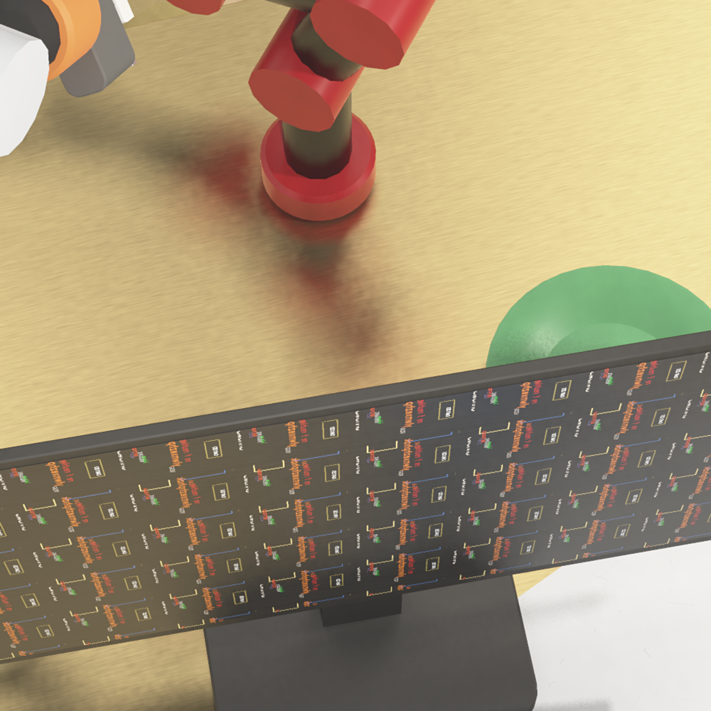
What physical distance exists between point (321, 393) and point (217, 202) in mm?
180

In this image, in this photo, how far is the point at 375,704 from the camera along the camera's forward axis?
1.37 m

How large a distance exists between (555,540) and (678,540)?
3.84 inches

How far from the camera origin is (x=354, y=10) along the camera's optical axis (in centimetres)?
126.7

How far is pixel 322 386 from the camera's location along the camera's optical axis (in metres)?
1.49

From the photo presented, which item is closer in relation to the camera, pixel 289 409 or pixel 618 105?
pixel 289 409

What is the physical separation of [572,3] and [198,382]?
0.45 meters

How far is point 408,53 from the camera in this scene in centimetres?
160.7

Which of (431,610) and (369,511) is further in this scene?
(431,610)

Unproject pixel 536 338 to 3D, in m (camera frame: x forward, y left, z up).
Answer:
(1.489, -0.134, 0.013)

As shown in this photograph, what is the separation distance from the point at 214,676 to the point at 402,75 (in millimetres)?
511

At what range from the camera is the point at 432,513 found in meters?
1.20

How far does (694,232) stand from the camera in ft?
5.04

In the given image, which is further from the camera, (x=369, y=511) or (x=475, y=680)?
(x=475, y=680)

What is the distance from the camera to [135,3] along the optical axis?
249.3 cm

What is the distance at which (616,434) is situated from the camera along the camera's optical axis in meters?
1.14

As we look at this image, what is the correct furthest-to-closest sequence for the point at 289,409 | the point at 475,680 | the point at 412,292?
the point at 412,292 → the point at 475,680 → the point at 289,409

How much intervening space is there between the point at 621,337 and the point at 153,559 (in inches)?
18.29

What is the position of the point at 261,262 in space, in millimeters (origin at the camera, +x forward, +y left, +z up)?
(1528, 72, 71)

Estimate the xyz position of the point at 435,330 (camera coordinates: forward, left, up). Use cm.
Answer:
(150.3, -6.0, 1.8)

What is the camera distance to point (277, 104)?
4.653ft

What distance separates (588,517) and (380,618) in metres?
0.21

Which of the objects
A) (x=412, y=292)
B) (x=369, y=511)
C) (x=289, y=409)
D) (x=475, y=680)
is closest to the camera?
(x=289, y=409)
